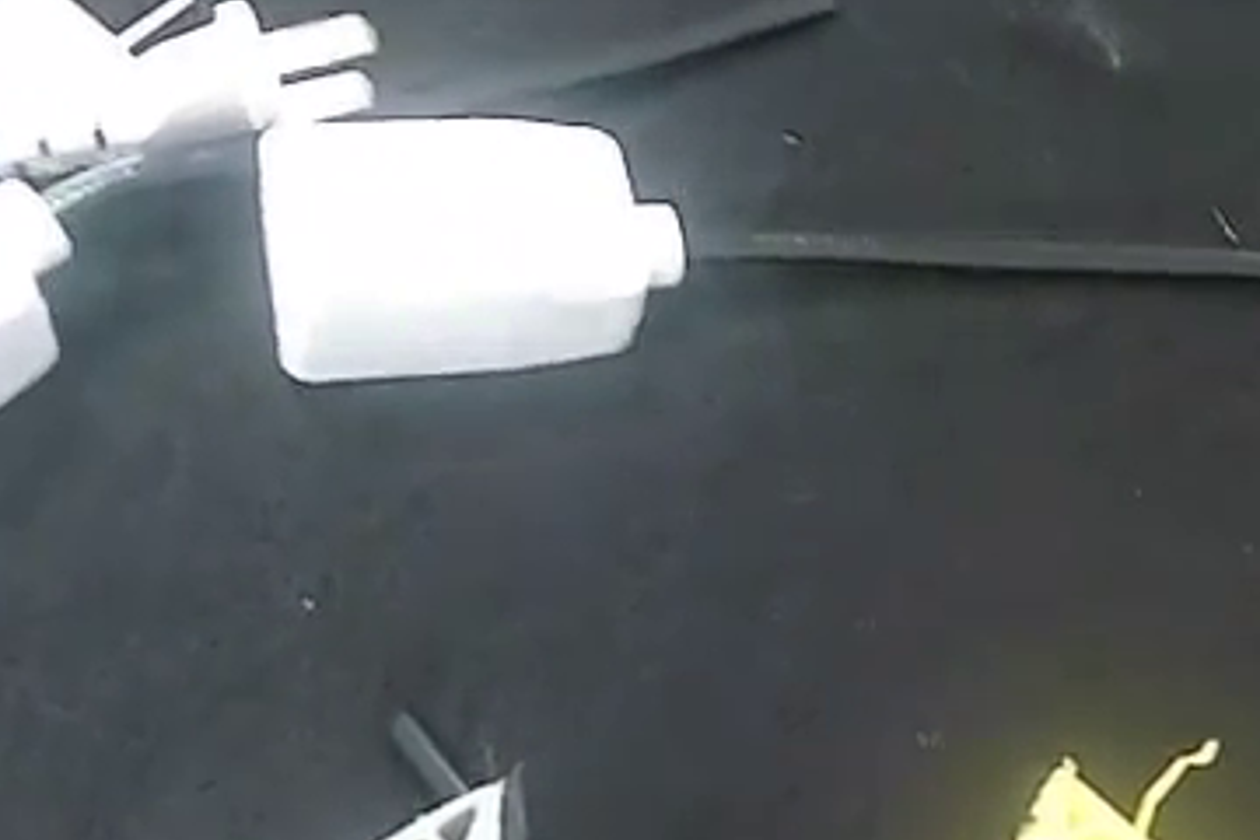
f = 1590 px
width of the socket in scene = 36 mm
3D dist the socket at (x=460, y=243) to the loose plug at (x=117, y=57) = 58 mm
the socket len = 58 mm
